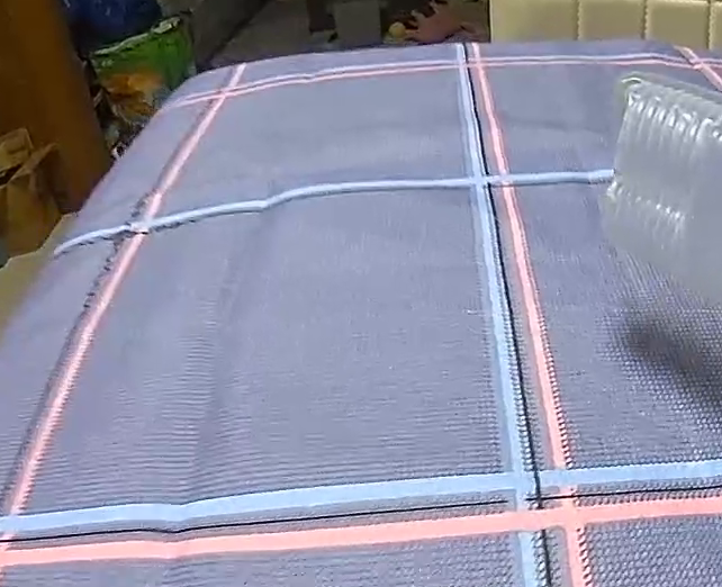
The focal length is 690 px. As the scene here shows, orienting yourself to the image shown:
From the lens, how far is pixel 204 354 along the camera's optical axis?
0.226m

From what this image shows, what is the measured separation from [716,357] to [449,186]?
0.138 metres

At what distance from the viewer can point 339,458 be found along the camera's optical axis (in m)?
0.181

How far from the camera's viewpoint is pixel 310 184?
0.310 m

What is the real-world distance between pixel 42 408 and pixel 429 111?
24.0 cm

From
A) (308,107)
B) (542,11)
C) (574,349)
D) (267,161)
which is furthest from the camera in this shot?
(542,11)

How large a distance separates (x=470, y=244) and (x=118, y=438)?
0.458 ft

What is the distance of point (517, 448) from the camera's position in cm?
17.4

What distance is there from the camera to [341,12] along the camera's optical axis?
3.042 meters

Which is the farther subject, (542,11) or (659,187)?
(542,11)

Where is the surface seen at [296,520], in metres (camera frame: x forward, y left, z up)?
(0.167, 0.017, -0.056)

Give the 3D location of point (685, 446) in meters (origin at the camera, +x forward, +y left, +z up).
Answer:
(0.166, -0.086, -0.038)

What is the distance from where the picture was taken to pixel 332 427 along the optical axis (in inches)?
7.48

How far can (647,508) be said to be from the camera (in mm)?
152

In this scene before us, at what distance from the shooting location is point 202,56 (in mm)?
3097

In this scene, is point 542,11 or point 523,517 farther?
point 542,11

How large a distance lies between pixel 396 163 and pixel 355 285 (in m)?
0.093

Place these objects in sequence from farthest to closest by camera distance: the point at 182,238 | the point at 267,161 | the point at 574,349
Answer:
the point at 267,161 → the point at 182,238 → the point at 574,349

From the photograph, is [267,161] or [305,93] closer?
[267,161]

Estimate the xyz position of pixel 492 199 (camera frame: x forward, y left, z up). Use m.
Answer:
(0.278, -0.052, 0.039)

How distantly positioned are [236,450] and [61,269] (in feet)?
0.523

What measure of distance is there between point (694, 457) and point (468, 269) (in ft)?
0.346

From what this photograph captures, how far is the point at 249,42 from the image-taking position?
3427mm
